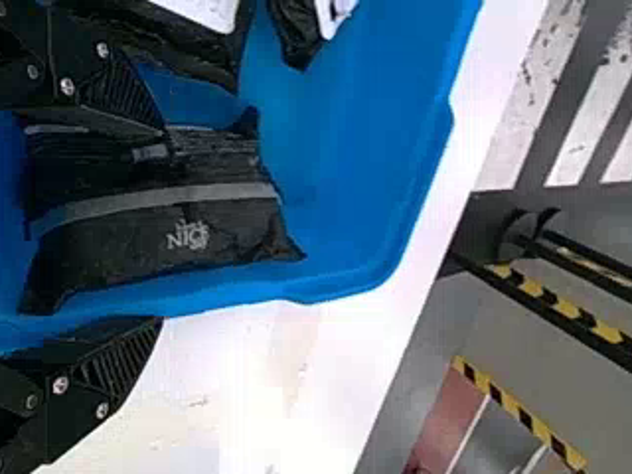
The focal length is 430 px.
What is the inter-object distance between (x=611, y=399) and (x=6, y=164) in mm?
2484

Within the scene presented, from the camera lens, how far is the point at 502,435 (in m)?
4.184

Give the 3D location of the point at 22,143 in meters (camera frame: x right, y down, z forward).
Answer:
(-0.125, -0.040, 0.177)

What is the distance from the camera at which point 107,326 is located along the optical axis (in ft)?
0.568

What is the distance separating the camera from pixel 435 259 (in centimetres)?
46.0

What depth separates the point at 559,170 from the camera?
2.325 meters

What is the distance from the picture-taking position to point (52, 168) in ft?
0.569

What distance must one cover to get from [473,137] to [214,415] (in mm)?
342

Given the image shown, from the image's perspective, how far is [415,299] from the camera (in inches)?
18.72

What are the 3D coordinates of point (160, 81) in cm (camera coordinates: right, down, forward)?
(-7.9, -7.9, 21.5)

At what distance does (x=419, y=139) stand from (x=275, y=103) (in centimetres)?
8.9

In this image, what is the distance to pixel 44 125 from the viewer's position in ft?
0.587

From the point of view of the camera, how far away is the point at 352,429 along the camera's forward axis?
0.536m

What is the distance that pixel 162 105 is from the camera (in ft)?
0.725

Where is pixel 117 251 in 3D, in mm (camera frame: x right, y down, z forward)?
(-84, 6, 177)

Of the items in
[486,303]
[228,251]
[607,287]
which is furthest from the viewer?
[486,303]

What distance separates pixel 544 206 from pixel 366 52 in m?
2.490

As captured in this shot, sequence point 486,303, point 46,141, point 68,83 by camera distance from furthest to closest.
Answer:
point 486,303 > point 46,141 > point 68,83

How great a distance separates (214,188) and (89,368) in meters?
0.091

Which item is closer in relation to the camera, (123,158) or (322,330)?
(123,158)

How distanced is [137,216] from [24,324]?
60mm

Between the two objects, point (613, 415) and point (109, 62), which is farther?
point (613, 415)
